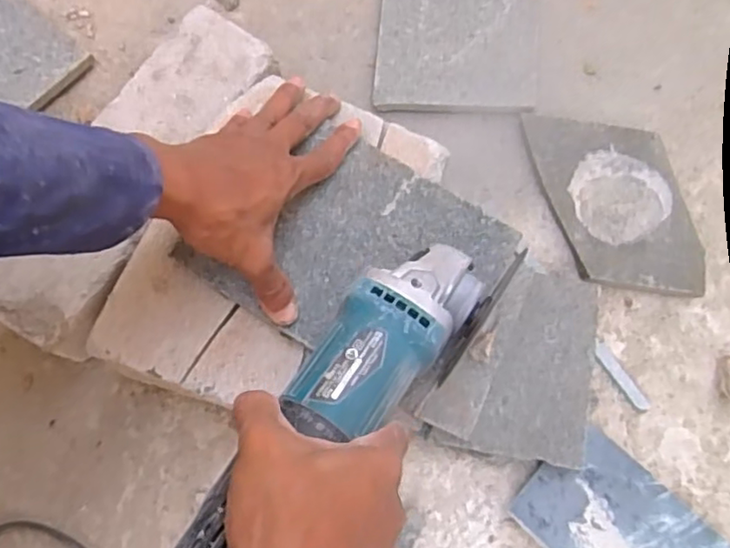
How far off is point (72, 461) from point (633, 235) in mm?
517

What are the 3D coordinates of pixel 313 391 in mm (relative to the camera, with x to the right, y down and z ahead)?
(-27, 62, 337)

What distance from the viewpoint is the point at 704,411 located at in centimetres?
53.8

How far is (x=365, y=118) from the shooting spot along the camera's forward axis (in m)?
0.486

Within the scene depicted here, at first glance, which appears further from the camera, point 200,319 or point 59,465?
point 59,465

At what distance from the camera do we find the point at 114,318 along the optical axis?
1.487 feet

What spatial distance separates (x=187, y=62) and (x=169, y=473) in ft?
1.121

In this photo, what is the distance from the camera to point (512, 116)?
1.959ft

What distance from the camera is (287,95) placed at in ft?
1.545

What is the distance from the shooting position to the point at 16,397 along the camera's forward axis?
536mm

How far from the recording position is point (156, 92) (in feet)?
1.737

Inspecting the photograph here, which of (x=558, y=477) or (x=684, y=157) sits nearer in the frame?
(x=558, y=477)

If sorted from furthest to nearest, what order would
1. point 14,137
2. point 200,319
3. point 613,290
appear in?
point 613,290
point 200,319
point 14,137

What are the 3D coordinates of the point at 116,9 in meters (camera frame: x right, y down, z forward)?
(-0.245, -0.261, 0.628)

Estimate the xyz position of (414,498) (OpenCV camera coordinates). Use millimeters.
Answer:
(40, 184, 523)

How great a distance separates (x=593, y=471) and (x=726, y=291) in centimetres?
20.5

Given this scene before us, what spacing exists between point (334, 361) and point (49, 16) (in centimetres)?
49.0

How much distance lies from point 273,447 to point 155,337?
194 millimetres

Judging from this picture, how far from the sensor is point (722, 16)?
639 millimetres

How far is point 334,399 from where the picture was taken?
334 millimetres

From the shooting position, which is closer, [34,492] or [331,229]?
[331,229]

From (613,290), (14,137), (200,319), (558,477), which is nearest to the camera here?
(14,137)

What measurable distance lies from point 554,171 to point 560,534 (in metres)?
0.308
